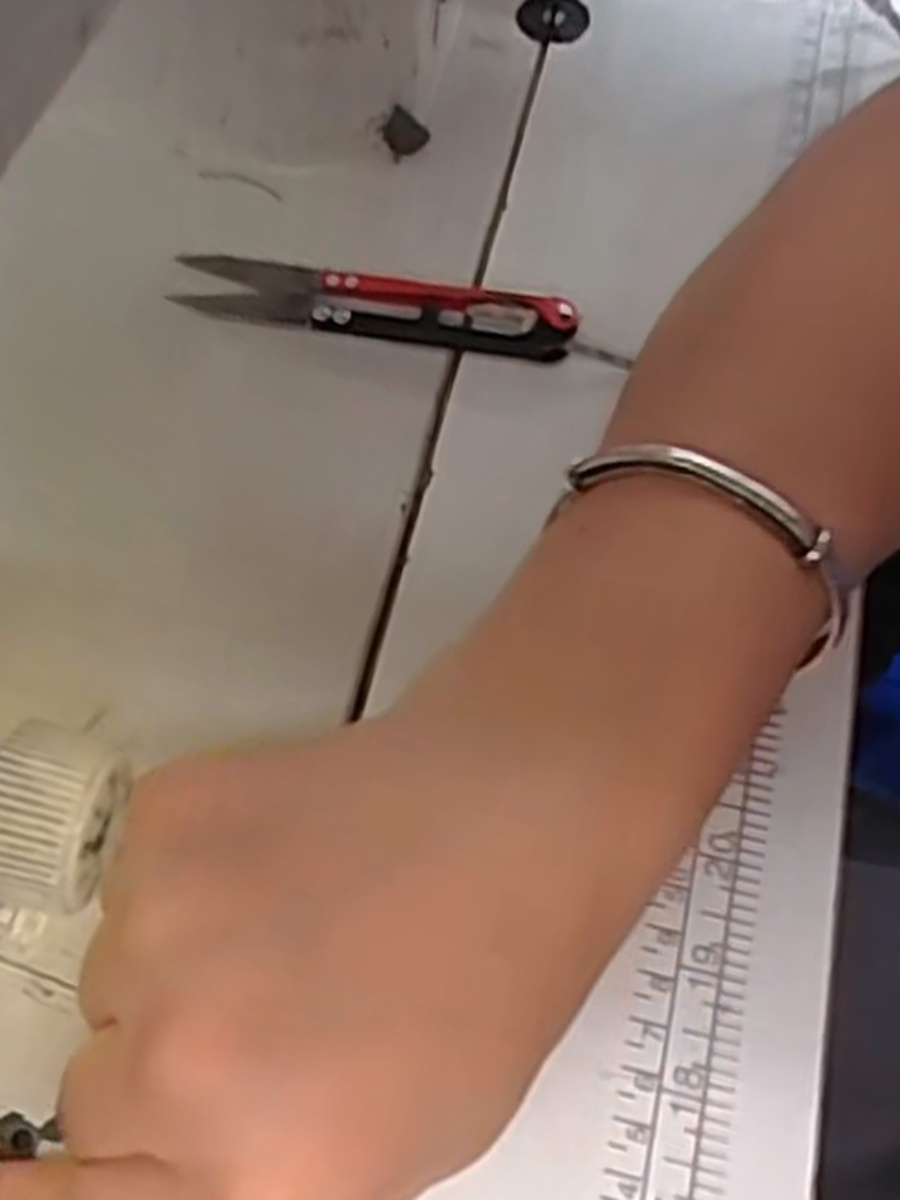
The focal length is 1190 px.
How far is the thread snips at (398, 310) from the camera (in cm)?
31.6
